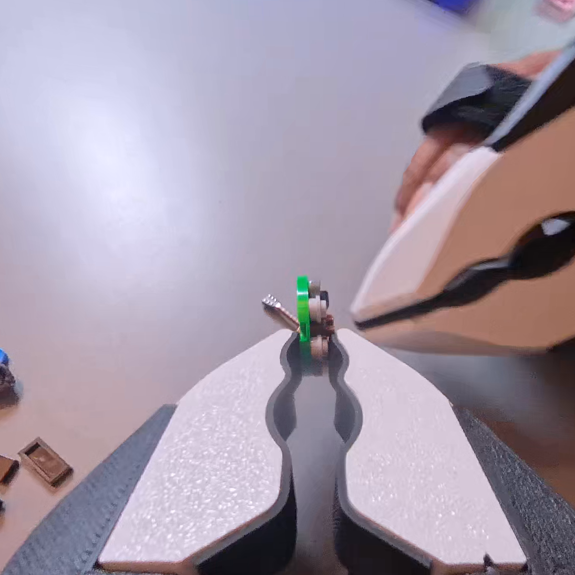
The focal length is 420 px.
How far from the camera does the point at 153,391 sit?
0.526 feet

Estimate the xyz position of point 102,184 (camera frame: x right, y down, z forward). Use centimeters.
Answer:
(-8.5, -4.3, 21.7)

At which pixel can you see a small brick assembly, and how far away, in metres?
[306,308], 0.122 metres

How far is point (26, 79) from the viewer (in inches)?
9.84

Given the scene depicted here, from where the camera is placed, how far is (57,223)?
0.656ft

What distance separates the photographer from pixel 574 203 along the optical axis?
115 millimetres

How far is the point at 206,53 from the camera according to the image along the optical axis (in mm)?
290

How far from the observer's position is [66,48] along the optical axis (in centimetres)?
27.1

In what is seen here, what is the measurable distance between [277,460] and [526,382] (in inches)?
6.22

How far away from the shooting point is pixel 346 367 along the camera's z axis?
10.6cm

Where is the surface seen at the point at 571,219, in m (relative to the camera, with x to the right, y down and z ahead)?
(0.084, -0.018, 0.125)

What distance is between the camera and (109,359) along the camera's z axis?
16.6 centimetres

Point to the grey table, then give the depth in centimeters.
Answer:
[140,134], 24.0 centimeters

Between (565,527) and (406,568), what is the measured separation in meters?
0.027
